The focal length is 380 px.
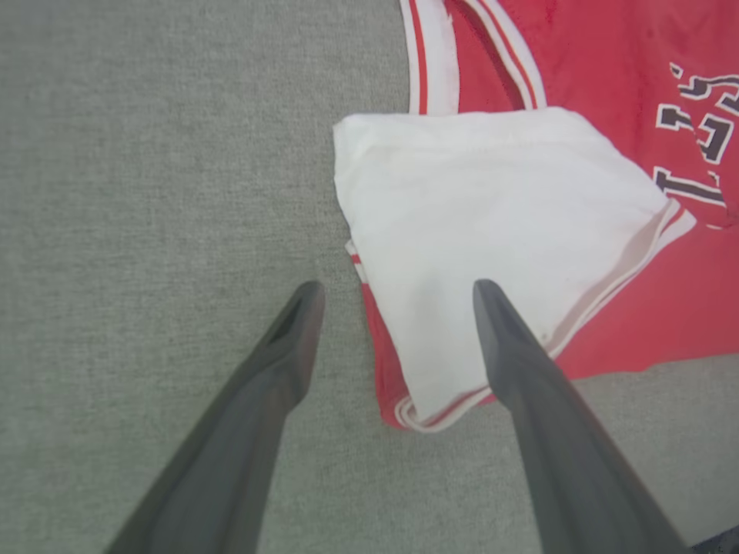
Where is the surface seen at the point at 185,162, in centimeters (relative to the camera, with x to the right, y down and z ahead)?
(-7.2, -4.5, 15.4)

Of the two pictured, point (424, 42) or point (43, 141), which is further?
point (424, 42)

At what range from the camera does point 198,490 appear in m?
0.061

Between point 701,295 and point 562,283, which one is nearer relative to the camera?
point 562,283

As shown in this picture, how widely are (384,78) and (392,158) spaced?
0.044 metres

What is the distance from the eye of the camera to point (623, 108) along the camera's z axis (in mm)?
176

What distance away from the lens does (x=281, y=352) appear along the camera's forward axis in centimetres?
8.3

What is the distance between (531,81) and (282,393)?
0.174 meters

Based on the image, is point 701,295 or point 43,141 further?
point 701,295

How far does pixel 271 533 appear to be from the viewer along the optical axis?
147mm

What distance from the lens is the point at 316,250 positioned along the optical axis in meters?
0.155

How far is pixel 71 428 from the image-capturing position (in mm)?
141

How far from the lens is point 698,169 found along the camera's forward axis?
0.174m

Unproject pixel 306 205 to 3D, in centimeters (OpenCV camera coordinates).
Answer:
(-2.5, -2.9, 15.7)

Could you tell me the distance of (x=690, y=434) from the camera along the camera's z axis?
179 millimetres

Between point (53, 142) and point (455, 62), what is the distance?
17.0cm

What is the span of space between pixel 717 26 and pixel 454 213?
23.7 centimetres

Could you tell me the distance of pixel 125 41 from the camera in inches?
6.30

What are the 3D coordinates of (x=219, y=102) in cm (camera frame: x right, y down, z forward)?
(-6.1, -7.2, 15.9)

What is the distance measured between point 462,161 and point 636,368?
132mm

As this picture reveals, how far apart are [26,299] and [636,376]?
258 millimetres
